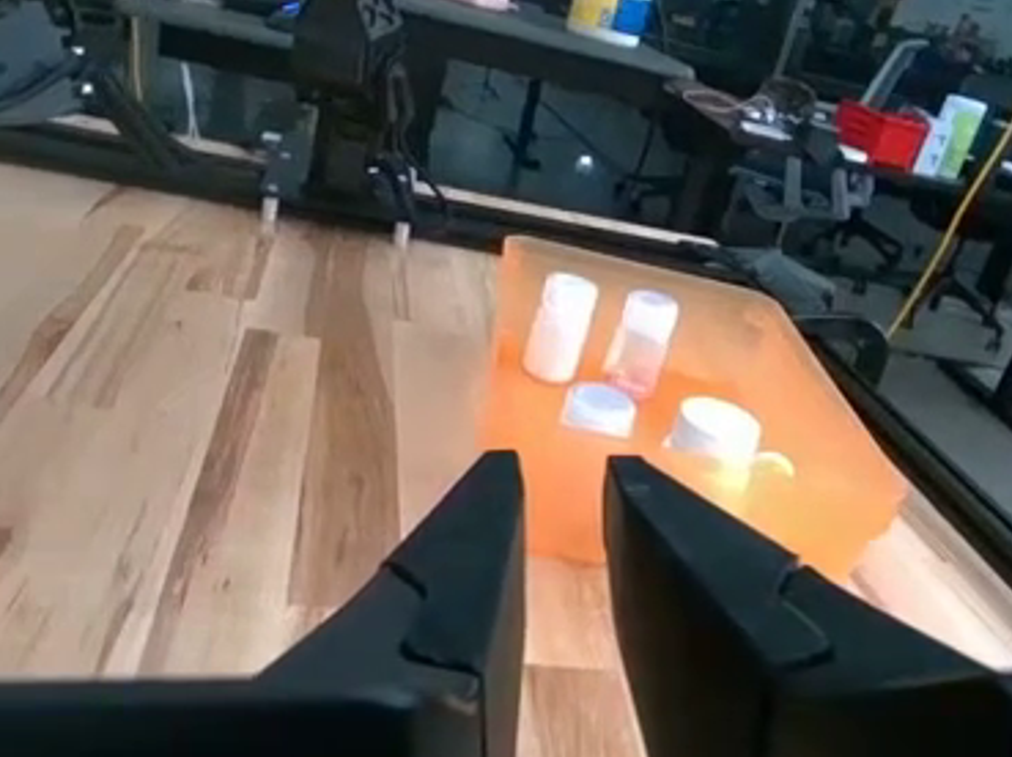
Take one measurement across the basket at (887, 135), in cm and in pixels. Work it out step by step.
Real span: about 24.7 cm
Opposite edges: (837, 127), (919, 145)
Span in pixels = sqrt((919 - 837)^2 + (145 - 127)^2) = 84 px
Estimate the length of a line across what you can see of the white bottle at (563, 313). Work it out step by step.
Real span: about 6.9 cm
Opposite edges: (545, 381), (575, 275)
Span in pixels = sqrt((575 - 545)^2 + (381 - 275)^2) = 110 px
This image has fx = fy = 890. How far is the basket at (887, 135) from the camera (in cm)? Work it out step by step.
Distance = focal length * real span / span in pixels = 890 * 24.7 / 84 = 261.7 cm
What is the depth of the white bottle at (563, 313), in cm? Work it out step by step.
Distance = focal length * real span / span in pixels = 890 * 6.9 / 110 = 55.8 cm
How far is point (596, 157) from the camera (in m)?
3.360
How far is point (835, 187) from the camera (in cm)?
269.8
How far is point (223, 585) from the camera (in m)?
0.330
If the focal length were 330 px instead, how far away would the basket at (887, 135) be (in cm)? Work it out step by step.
Distance = focal length * real span / span in pixels = 330 * 24.7 / 84 = 97.0 cm
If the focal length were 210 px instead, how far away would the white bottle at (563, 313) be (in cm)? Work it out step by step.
Distance = focal length * real span / span in pixels = 210 * 6.9 / 110 = 13.2 cm
